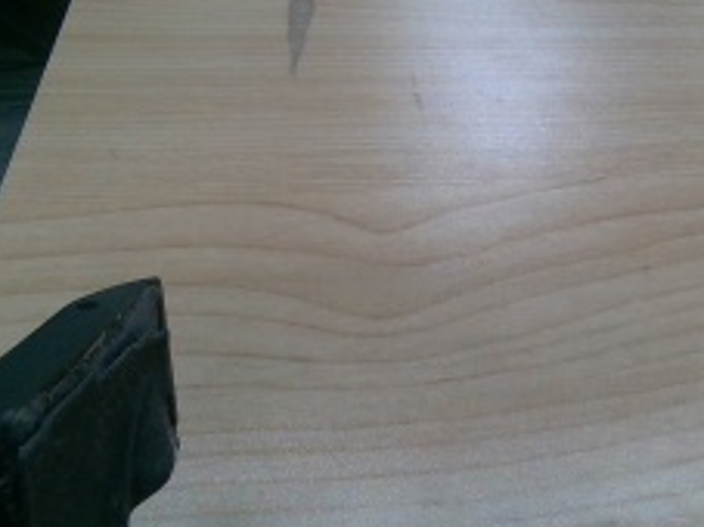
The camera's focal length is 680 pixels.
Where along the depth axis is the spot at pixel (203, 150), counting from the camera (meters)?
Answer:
Around 0.178 m
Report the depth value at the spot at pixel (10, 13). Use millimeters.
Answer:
Around 1202 mm
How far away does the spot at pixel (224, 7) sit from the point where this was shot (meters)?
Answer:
Around 0.226 m
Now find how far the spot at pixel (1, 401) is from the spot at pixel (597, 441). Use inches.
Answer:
Around 3.9 in
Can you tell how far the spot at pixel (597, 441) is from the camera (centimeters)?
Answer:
Around 12.1 cm
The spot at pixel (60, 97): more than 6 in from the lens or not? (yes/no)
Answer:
Yes
